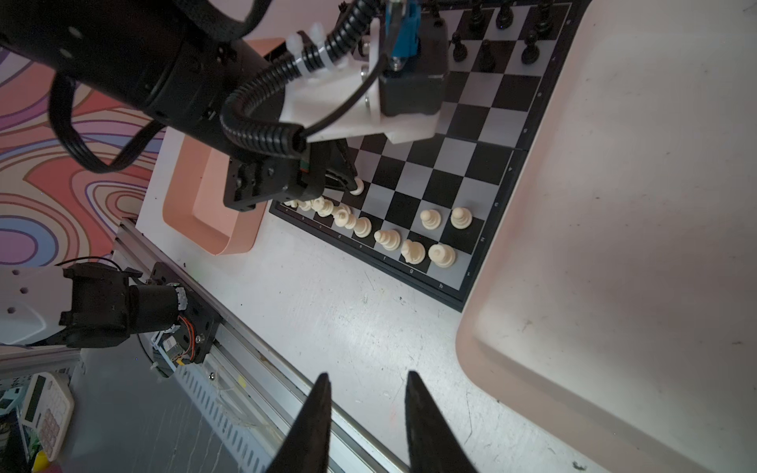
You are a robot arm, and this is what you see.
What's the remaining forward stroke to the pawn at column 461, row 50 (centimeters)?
20.9 cm along the approach axis.
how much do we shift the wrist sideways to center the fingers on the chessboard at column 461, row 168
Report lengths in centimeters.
8.3 cm to the right or so.
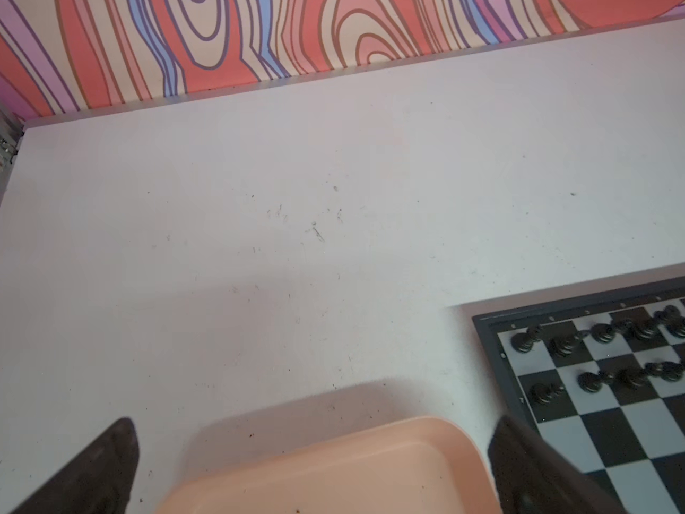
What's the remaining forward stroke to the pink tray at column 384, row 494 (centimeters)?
7.0 cm along the approach axis.
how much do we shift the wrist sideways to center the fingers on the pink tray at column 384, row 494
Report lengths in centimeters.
4.8 cm to the right or so.
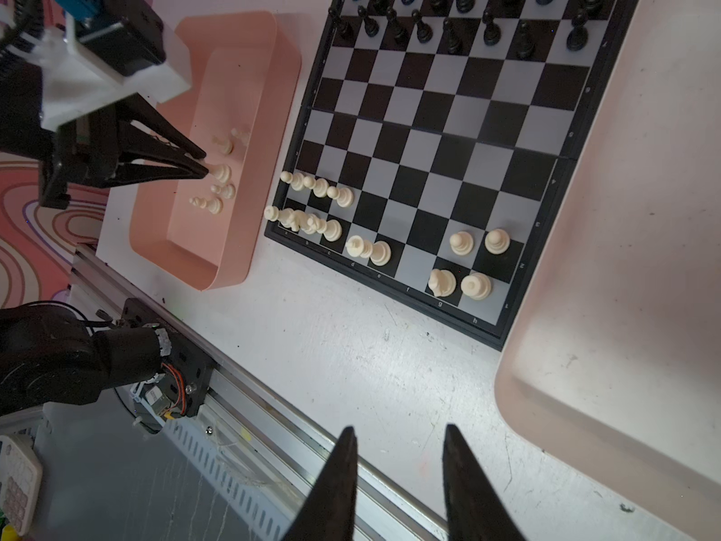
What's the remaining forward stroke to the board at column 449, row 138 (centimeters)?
18.3 cm along the approach axis.
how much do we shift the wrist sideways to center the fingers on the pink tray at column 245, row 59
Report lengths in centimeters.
17.6 cm to the left or so.
